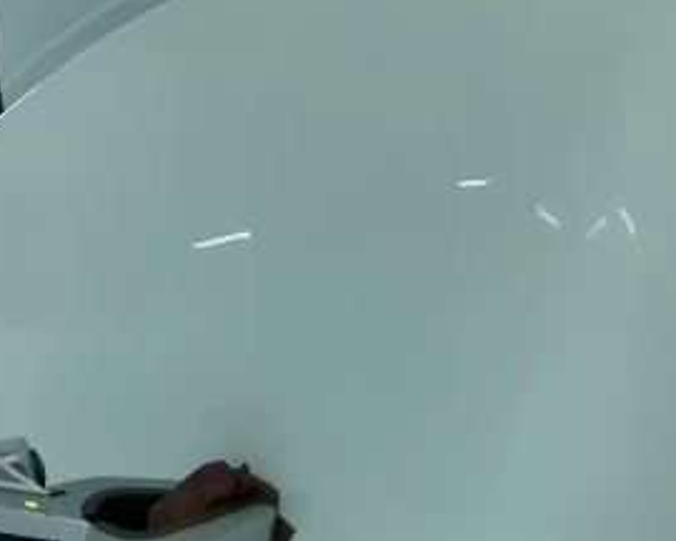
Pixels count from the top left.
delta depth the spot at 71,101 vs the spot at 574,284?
Roughly 0.076 m.

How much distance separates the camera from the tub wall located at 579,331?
Roughly 0.156 m.

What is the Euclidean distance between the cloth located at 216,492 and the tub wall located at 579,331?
Roughly 0.190 m.

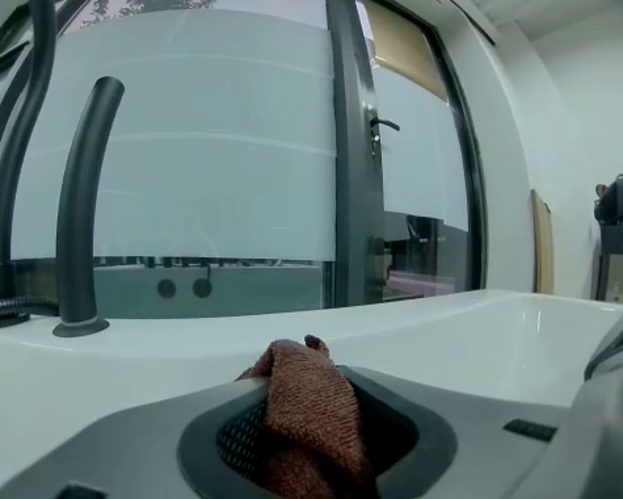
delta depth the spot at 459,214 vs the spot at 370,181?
Roughly 0.227 m.

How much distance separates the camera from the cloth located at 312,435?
Roughly 0.053 m.

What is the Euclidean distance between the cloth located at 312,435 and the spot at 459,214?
Roughly 1.217 m.

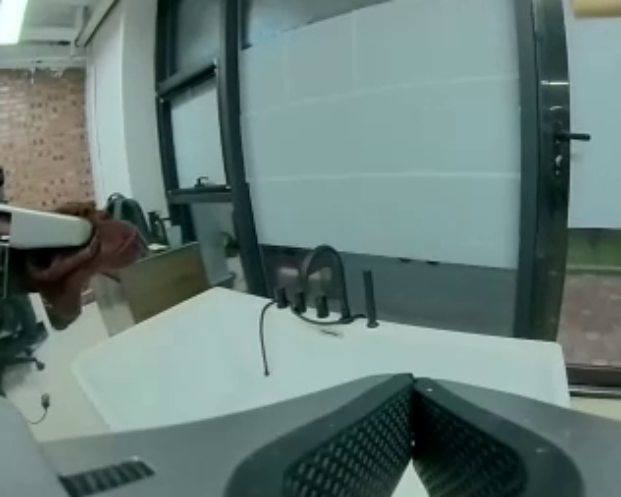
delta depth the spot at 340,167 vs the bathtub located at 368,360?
Roughly 0.488 m.

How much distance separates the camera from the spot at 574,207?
Roughly 0.782 m.

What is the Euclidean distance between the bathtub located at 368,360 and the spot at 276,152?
Roughly 1.225 m.

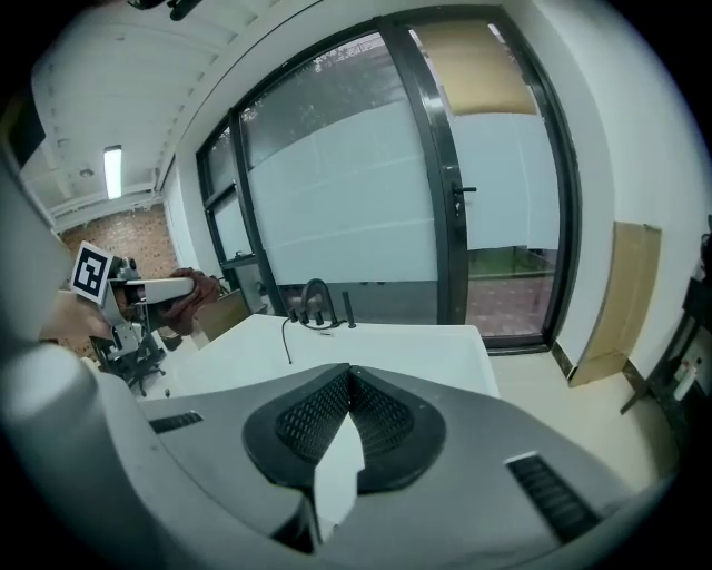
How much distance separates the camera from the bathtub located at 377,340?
Roughly 0.766 m.

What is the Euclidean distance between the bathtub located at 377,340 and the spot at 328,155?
Roughly 1.228 m.

